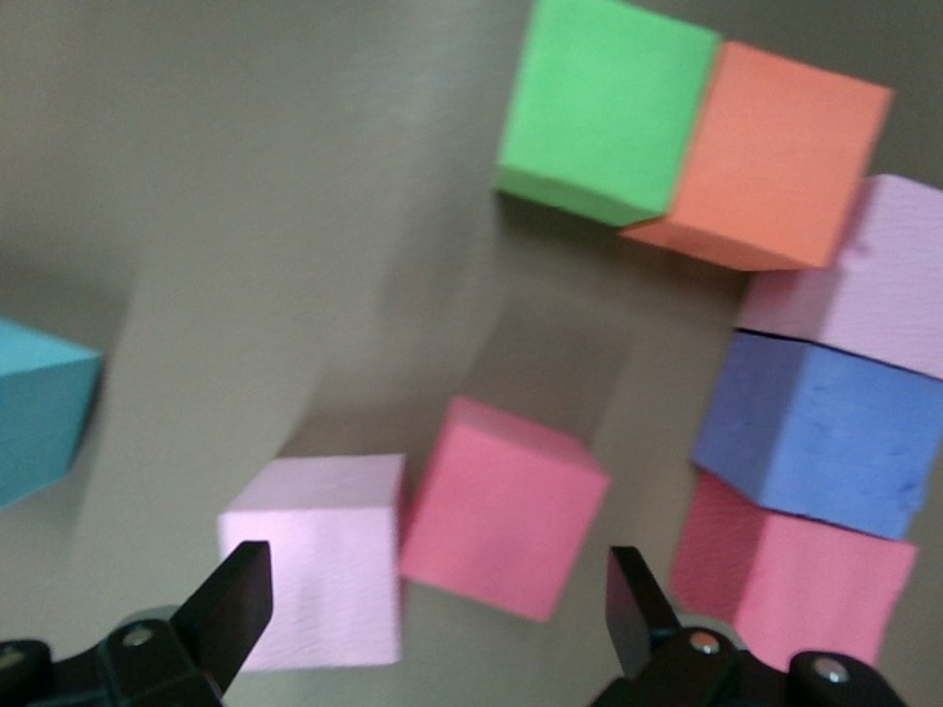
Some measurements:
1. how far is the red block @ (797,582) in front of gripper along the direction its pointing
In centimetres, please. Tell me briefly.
Around 4.5 cm forward.
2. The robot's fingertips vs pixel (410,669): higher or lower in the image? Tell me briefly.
The robot's fingertips are higher in the image.
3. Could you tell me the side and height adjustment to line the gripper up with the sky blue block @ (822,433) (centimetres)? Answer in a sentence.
That's 13.6 cm right and 3.2 cm up.
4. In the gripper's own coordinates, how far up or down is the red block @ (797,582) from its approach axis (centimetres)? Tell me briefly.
2.5 cm down in the wrist view.
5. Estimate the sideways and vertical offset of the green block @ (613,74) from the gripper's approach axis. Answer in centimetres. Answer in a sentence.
Move 5.5 cm right and 15.2 cm up.
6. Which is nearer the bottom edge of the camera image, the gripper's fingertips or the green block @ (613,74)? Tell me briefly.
The gripper's fingertips are closer to the bottom edge than the green block @ (613,74).
